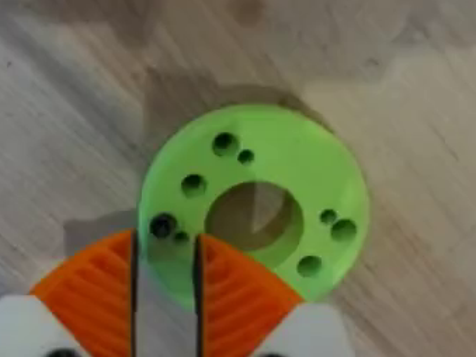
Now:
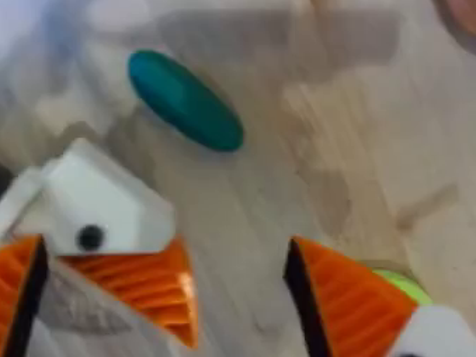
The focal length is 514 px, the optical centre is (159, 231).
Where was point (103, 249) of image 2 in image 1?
moved
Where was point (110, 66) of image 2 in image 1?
out of view
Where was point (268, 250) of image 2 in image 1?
[25, 136]
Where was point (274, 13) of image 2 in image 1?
out of view
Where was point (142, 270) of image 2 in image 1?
moved
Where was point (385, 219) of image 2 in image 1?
[202, 7]
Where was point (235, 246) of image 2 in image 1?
out of view
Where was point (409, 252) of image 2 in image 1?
[270, 57]
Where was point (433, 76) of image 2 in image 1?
out of view
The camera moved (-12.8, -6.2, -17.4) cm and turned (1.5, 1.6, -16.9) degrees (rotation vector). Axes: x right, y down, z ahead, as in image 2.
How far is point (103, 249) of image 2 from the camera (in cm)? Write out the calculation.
Match in image 1: it moved, so can't triangulate
Depth: about 19.7 cm
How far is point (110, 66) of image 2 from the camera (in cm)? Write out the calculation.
Match in image 1: out of view, so can't triangulate
Depth: about 34.4 cm
